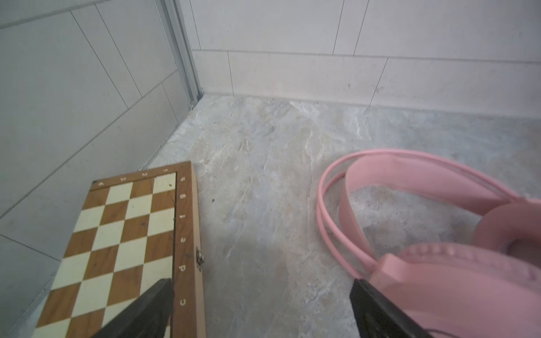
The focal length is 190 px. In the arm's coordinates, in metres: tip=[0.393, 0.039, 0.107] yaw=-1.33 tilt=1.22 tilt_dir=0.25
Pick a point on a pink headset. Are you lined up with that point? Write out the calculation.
Pink headset: pixel (468, 291)
Where the gripper would land if lowered straight down: (263, 323)
Gap right in the picture ≈ 0.114 m
Gap up in the picture ≈ 0.000 m
Picture right, in the arm's axes = (cos(yaw), sin(yaw)) = (cos(-1.33), sin(-1.33)) = (0.238, -0.971)
Picture up, in the arm's axes = (-sin(yaw), cos(yaw)) = (0.971, 0.238)
Move = gap right × picture right + gap up × picture up = 0.114 × (0.238, -0.971) + 0.000 × (0.971, 0.238) = (0.027, -0.111) m
Goal = tip + move = (0.393, 0.039) + (0.027, -0.111) = (0.420, -0.072) m
Length of the move = √(0.027² + (-0.111)²) = 0.114 m
Lined up (within 0.02 m)? 0.114 ≥ 0.02, so no
